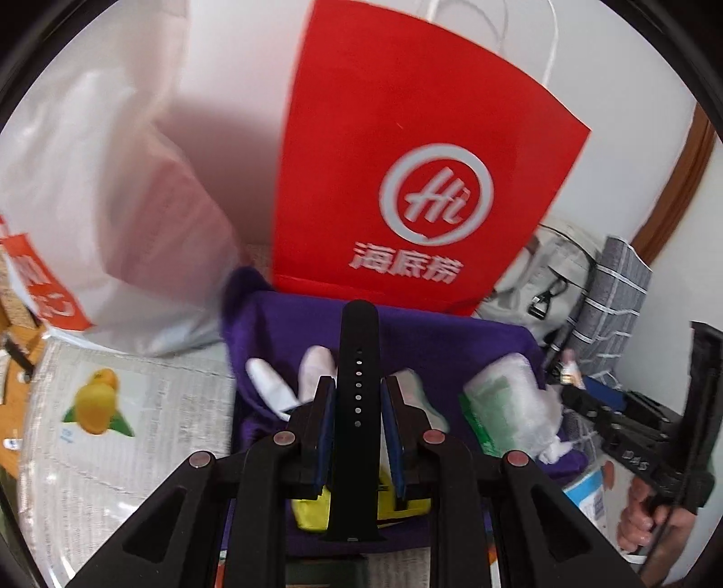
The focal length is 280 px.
the black watch strap at column 357, row 362/the spot at pixel column 539, row 359 farther from lens ... The spot at pixel column 539, row 359.
the bench at column 136, row 407 / the red paper bag at column 407, row 149 distance ... 29 centimetres.
distance from camera to the purple cloth at column 429, row 335 ... 28 centimetres.
the bench at column 136, row 407 distance to camera ... 17 centimetres.
nearer item, the green-and-white wrapped packet at column 502, row 407 vs the spot at pixel column 490, row 161 ... The spot at pixel column 490, row 161.
